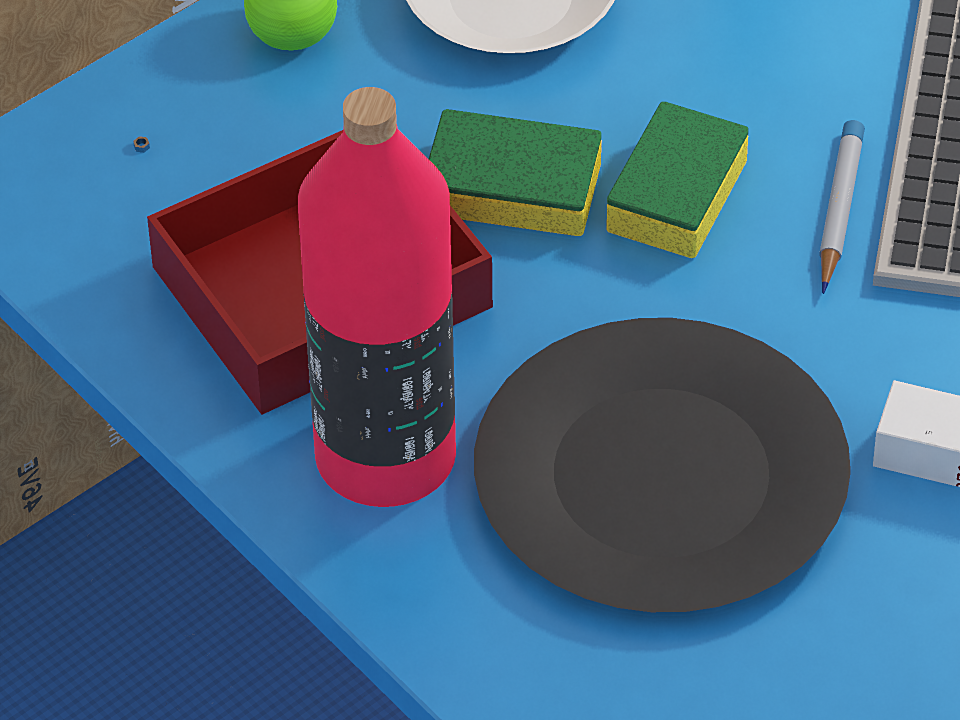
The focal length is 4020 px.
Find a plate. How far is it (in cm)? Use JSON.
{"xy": [662, 464], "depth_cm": 248.4}
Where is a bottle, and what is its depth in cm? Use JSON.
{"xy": [378, 310], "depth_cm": 232.8}
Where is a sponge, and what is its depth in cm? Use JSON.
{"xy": [518, 170], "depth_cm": 260.7}
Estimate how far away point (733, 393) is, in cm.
251.6
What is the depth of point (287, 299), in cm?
257.5
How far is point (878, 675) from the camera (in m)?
2.385
